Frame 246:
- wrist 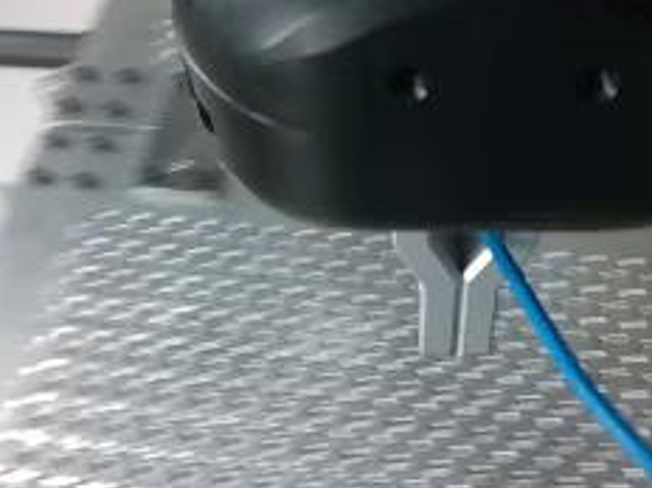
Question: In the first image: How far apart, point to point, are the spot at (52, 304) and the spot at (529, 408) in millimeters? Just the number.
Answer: 265

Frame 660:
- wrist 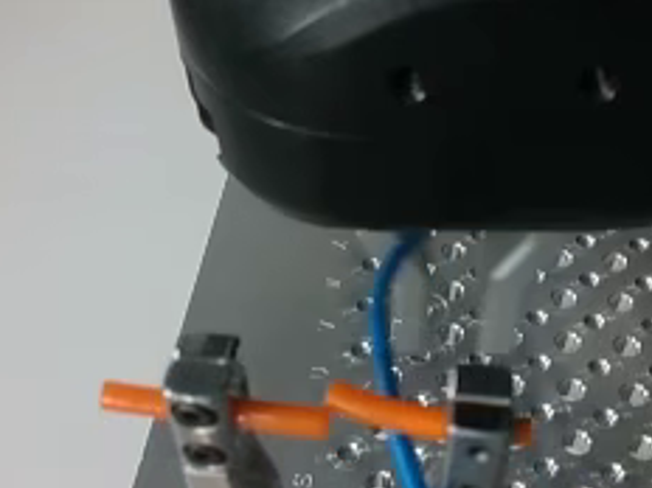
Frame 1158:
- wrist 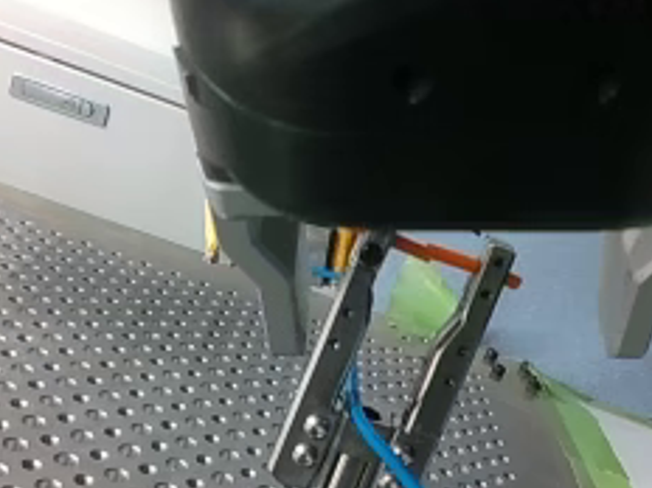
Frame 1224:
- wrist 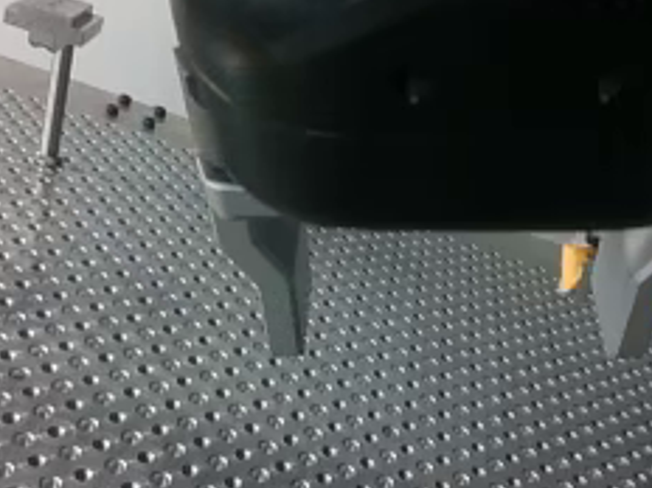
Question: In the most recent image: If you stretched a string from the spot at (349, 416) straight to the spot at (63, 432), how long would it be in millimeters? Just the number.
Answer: 144

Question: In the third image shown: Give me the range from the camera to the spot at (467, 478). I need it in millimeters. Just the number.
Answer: 437

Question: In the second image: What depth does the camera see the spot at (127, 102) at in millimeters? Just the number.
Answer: 397

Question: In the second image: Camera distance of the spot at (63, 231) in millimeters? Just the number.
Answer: 337

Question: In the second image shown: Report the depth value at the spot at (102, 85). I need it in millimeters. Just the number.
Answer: 406

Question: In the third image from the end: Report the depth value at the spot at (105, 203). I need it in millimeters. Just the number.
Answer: 348

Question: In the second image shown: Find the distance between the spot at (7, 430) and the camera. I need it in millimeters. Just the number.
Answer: 273

